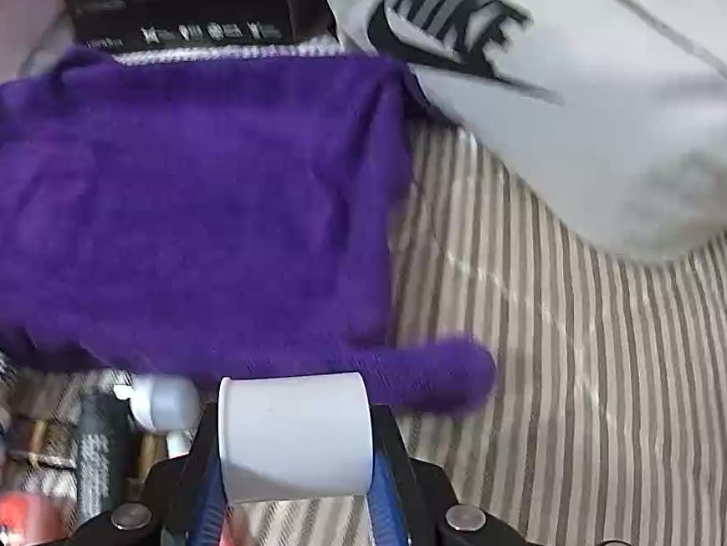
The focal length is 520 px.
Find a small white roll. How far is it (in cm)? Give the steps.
Position in the image: (294, 439)
Endpoints: (219, 442), (370, 432)
Apparent span = sqrt((370 - 219)^2 + (442 - 432)^2) = 151 px
Actual span: about 3.1 cm
Depth = focal length * actual span / apparent span = 520 * 3.1 / 151 = 10.7 cm
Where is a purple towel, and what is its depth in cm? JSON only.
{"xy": [197, 220], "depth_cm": 26.9}
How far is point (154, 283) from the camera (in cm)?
24.8
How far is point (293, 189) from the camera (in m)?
0.271
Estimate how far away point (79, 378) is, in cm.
22.6
